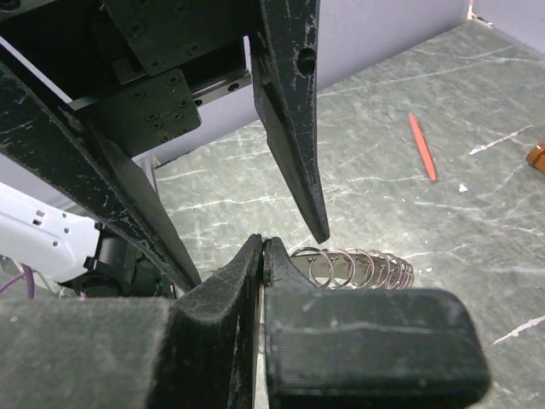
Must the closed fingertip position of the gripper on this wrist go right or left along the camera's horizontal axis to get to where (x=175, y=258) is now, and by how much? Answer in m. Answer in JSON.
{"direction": "left", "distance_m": 0.043}

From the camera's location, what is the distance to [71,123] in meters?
0.11

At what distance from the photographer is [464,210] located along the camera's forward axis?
454 mm

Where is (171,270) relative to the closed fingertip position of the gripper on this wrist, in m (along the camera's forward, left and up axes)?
(0.001, 0.045, -0.014)

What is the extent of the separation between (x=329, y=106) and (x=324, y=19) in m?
0.15

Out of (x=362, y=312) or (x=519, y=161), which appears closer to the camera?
(x=362, y=312)

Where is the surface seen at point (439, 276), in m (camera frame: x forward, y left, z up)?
(0.414, -0.200, -0.092)

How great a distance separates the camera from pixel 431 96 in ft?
1.91

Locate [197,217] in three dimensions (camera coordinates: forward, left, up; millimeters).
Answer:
(562, 137, -26)

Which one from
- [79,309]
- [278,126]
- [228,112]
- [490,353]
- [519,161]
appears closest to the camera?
[79,309]

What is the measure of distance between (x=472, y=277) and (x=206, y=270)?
35.7 centimetres

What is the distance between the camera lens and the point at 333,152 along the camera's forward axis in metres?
0.57

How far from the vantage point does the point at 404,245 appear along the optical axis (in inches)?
17.58

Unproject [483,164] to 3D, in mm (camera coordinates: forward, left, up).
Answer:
(484, -298, 54)

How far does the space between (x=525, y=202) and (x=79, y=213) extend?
28.92 inches

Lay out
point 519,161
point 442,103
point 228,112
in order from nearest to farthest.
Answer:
point 519,161 < point 442,103 < point 228,112

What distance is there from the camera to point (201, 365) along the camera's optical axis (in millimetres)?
39

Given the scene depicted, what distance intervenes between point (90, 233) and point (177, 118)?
0.934ft

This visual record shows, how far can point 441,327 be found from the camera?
3.2 cm

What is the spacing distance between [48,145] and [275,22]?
3.08 inches

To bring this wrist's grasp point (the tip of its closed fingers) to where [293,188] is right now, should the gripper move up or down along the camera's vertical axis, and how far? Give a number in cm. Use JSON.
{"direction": "up", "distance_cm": 2.3}

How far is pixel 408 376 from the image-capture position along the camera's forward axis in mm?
29

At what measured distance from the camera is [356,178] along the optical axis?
526 millimetres

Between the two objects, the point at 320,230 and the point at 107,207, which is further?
the point at 320,230

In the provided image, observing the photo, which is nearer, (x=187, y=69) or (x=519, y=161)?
(x=187, y=69)

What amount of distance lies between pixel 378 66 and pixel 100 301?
72.2 centimetres

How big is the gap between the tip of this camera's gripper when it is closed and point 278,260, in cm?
3.9
